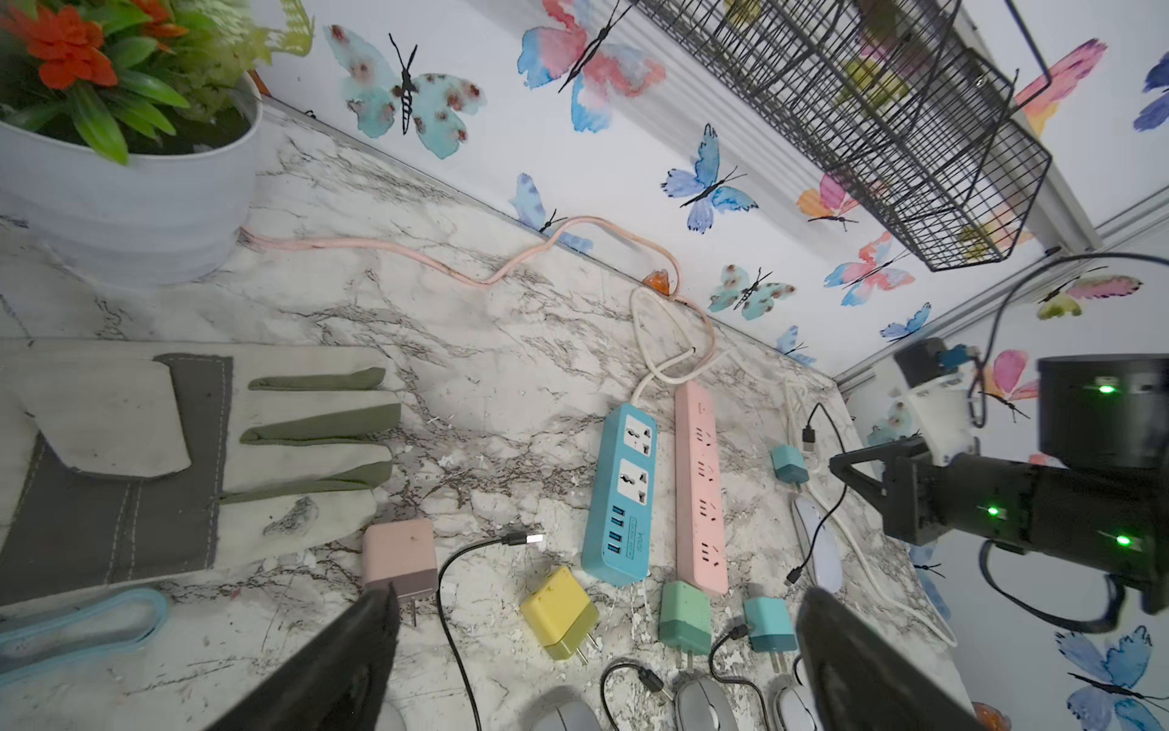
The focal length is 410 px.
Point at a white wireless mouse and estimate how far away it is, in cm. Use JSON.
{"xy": [825, 569], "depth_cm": 51.5}
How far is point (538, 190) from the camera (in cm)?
52.4
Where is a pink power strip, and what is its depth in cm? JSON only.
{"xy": [696, 445], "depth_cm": 46.4}
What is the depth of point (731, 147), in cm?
50.0
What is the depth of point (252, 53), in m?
0.225
